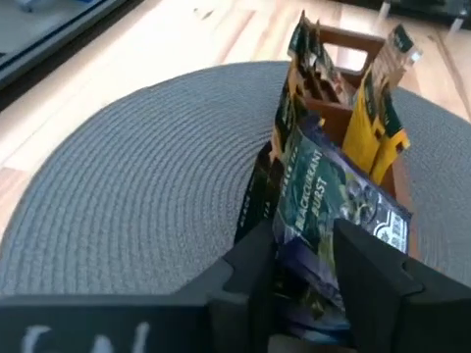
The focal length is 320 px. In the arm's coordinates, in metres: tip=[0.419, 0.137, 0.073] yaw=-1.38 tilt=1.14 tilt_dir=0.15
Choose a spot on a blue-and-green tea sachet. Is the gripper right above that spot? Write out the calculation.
Blue-and-green tea sachet: pixel (339, 200)
Going straight down, the gripper lands at: (306, 234)
Error right in the image ≈ 0.009 m
Error up in the image ≈ 0.005 m
Image right, in the arm's axes = (cos(yaw), sin(yaw)) = (cos(-1.38), sin(-1.38)) = (0.190, -0.982)
Image up, in the arm's axes = (-sin(yaw), cos(yaw)) = (0.982, 0.190)
Move = error right · image right + error up · image up = 0.009 · (0.190, -0.982) + 0.005 · (0.982, 0.190) = (0.007, -0.008) m
New position = tip + move = (0.419, 0.137) + (0.007, -0.008) = (0.426, 0.129) m
Distance to move = √(0.007² + (-0.008)²) = 0.011 m
Lined up (within 0.02 m)? 0.011 < 0.02, so yes
